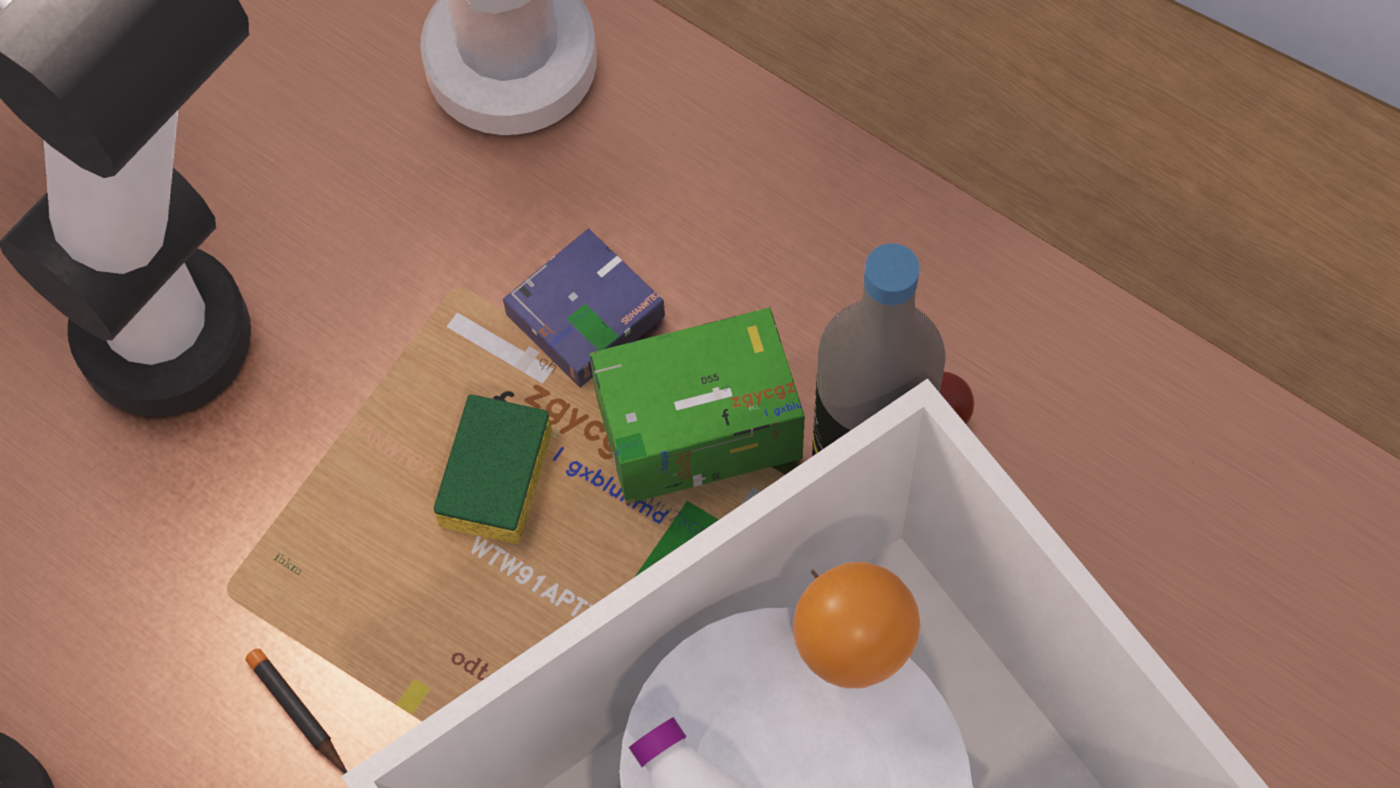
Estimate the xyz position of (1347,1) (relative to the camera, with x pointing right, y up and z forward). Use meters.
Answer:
(0.721, 0.437, 2.577)

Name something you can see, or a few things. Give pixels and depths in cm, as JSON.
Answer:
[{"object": "sponge", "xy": [493, 469], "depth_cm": 152.3}]

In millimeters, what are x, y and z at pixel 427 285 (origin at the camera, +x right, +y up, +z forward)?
(-190, 76, 1616)

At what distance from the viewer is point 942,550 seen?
1.464m

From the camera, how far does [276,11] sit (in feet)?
5.611

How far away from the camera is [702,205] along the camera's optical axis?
1.637m

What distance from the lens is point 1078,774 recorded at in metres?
1.462

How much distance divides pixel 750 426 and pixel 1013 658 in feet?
0.730

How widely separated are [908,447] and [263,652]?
447mm

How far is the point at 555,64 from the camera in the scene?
64.79 inches

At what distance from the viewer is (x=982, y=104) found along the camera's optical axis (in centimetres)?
254.1

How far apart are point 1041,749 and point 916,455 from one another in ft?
0.721

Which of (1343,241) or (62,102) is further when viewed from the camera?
(1343,241)

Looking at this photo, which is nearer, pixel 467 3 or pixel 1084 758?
pixel 1084 758

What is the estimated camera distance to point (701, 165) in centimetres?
165.0

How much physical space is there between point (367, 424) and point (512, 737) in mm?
314

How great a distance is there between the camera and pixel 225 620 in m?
1.519

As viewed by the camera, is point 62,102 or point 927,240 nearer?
point 62,102
